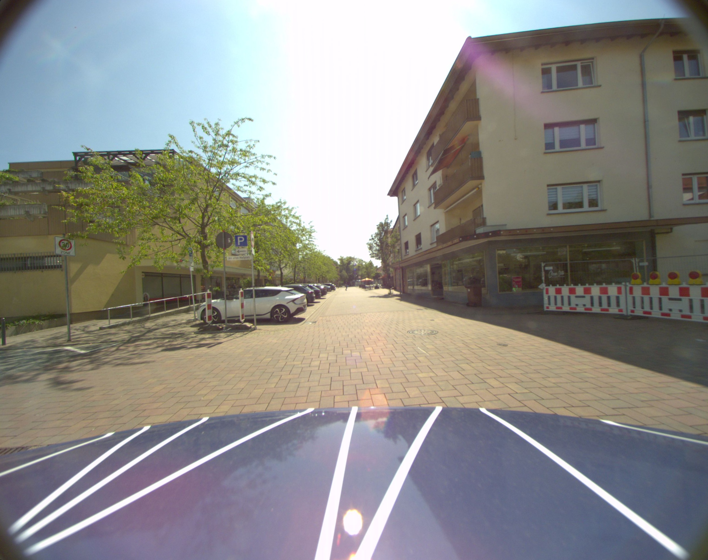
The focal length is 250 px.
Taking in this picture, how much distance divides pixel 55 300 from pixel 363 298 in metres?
19.3

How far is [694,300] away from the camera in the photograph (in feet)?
20.3

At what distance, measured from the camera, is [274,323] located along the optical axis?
10.4m

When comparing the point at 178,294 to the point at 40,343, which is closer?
the point at 40,343

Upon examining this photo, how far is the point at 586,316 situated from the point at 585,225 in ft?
14.9

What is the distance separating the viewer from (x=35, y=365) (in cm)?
613

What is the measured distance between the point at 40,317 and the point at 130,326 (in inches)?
147

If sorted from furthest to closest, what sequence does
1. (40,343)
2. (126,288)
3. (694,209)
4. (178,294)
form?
(178,294) > (126,288) > (694,209) > (40,343)

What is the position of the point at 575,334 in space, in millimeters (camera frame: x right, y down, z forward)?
(5736, 1335, 6466)

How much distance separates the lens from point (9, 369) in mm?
5913

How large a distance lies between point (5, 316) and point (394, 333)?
18076 mm

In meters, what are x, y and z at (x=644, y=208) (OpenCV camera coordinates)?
(12.96, -3.31, 11.14)

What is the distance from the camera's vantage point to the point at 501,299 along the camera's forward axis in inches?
455

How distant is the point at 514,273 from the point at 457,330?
10.5 metres

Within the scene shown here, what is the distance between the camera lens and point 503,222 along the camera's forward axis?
11.6m

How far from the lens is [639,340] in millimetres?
5736

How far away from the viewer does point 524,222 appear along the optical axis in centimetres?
1148

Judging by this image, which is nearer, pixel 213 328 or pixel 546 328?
pixel 546 328

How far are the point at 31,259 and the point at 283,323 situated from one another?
12.6 metres

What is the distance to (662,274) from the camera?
1110 cm

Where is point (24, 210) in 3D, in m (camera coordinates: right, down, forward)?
(-15.21, -3.32, 11.45)

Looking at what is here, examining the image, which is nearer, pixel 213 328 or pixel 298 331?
pixel 298 331

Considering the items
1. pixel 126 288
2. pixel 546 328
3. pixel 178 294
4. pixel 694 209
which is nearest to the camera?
pixel 546 328
